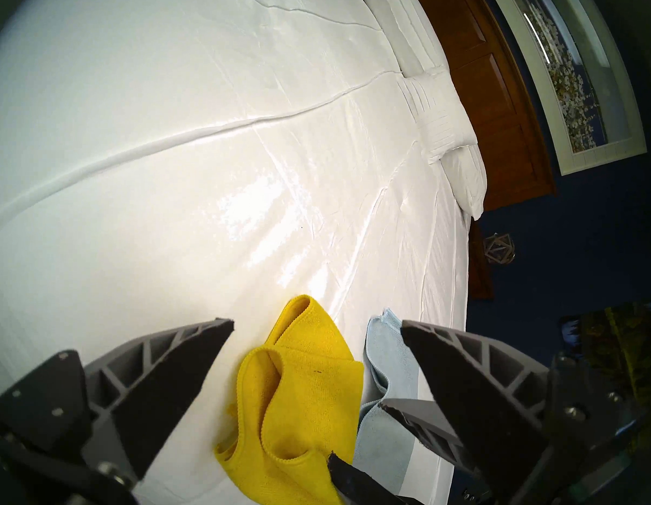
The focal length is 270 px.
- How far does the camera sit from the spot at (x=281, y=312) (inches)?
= 8.7
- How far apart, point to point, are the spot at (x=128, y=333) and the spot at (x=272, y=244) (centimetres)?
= 12.9
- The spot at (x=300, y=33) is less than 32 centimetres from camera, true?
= No
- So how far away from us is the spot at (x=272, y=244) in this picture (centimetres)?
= 22.9
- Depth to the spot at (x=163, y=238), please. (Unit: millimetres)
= 154
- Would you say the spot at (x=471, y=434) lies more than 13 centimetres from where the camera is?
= No
